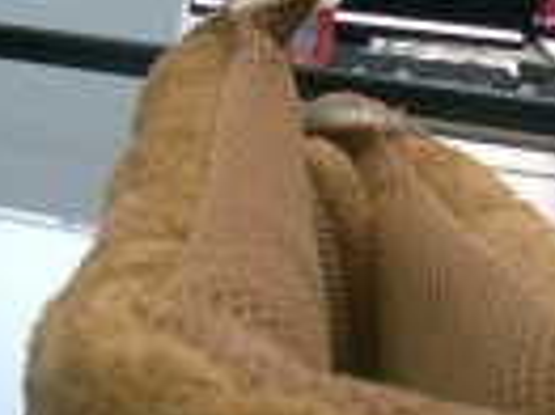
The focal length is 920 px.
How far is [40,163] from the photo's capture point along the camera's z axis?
1.790 meters

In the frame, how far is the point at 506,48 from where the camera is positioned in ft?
5.511

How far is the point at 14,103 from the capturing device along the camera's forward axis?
1.760 metres

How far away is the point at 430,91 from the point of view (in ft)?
3.450

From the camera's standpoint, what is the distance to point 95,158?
1.786 m

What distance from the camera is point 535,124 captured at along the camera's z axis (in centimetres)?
104.4
